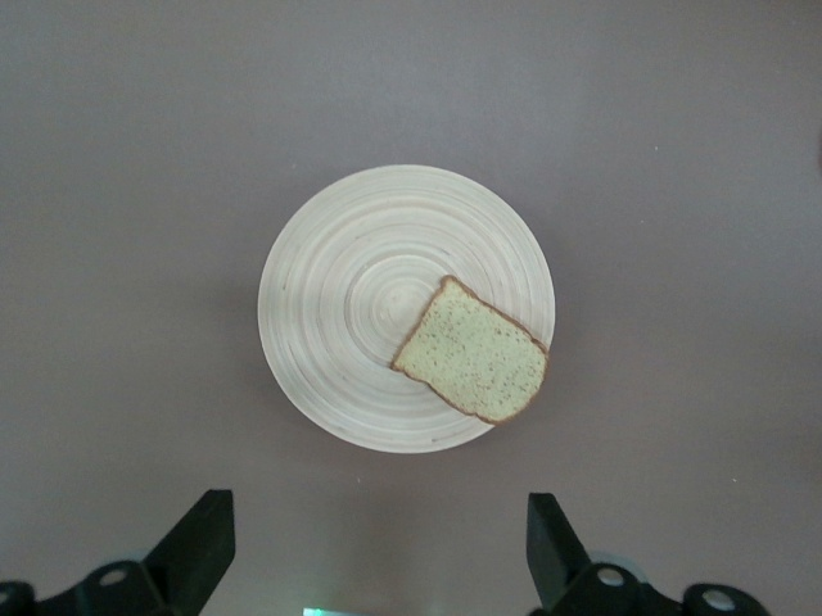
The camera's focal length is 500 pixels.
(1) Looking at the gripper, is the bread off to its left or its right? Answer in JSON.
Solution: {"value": "right"}
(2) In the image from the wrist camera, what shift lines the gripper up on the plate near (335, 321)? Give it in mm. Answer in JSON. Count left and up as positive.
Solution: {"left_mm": 74, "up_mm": 22}
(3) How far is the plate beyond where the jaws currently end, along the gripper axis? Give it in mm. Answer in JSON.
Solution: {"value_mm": 367}
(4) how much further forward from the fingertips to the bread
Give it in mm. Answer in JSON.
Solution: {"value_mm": 347}
